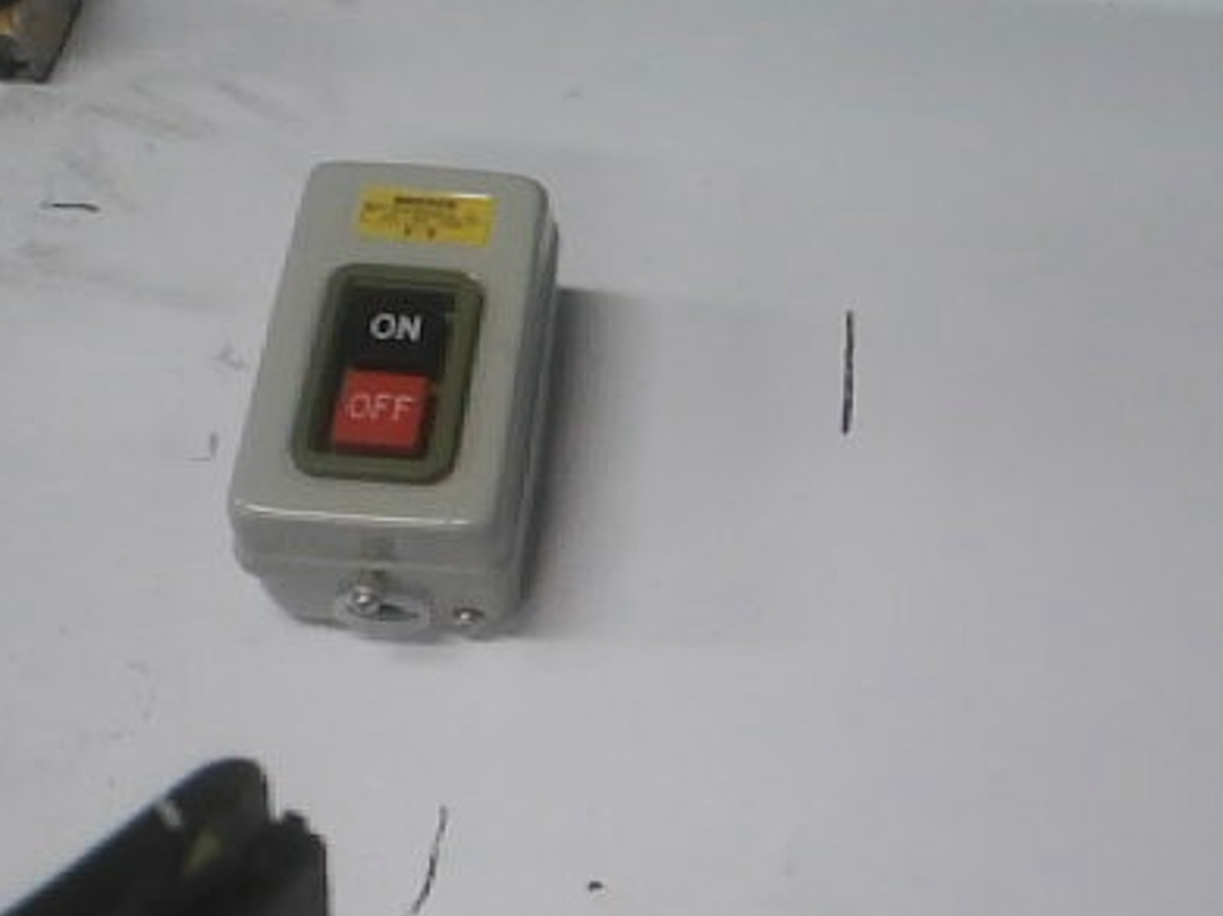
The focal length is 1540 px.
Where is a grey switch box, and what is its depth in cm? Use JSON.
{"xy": [387, 456], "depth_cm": 31.5}
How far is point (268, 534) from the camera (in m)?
0.315
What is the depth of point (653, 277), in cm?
40.8
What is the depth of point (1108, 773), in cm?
34.6
